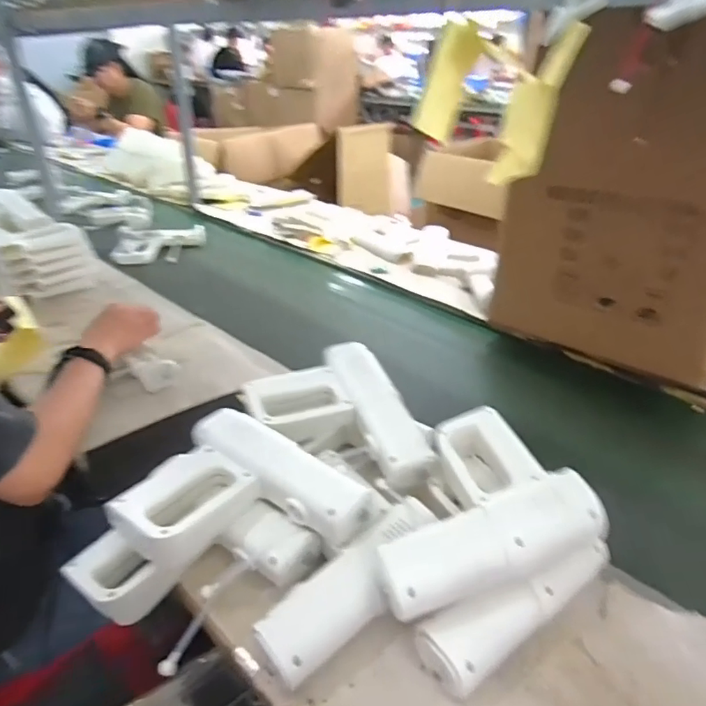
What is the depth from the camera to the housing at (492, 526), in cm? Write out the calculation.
Edge pixels: (386, 593), (597, 494)
True span across the line of sight ≈ 23.6 cm
Span in the image = sqrt((597 - 386)^2 + (593 - 494)^2) = 233 px
Focal length ≈ 520 px
Depth = focal length * true span / span in the image = 520 * 23.6 / 233 = 52.7 cm
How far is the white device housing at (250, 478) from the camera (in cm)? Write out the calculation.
Edge pixels: (109, 518), (370, 490)
True span across the line of sight ≈ 27.3 cm
Span in the image = sqrt((370 - 109)^2 + (518 - 490)^2) = 262 px
Depth = focal length * true span / span in the image = 520 * 27.3 / 262 = 54.2 cm
